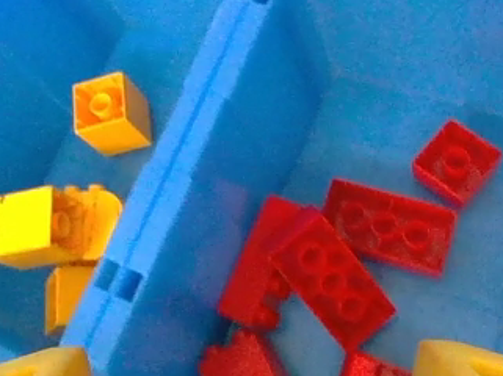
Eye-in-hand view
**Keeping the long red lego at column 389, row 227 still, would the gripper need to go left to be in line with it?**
No.

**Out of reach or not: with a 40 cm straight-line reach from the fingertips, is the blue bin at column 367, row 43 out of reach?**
No.

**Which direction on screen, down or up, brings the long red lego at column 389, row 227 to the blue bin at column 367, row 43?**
up

